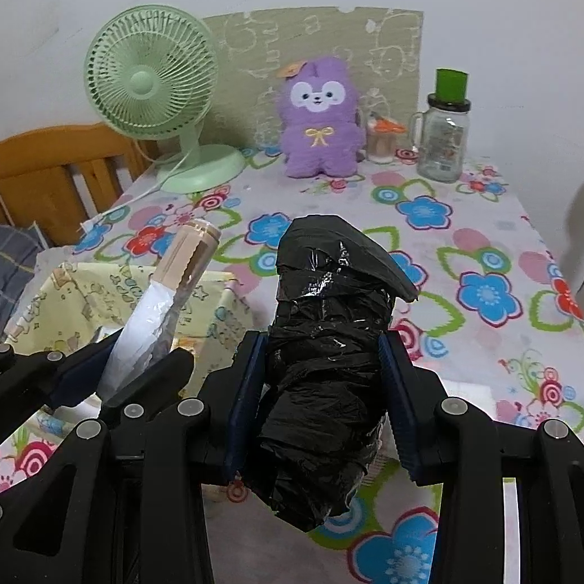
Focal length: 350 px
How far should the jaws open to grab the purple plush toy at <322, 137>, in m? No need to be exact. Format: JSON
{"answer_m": 0.12}
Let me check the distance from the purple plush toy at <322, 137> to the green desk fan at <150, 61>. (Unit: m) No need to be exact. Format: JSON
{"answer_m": 0.29}
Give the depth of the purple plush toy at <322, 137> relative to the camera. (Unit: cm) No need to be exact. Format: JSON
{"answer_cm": 54}
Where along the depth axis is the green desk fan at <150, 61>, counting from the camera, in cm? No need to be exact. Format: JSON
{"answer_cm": 38}
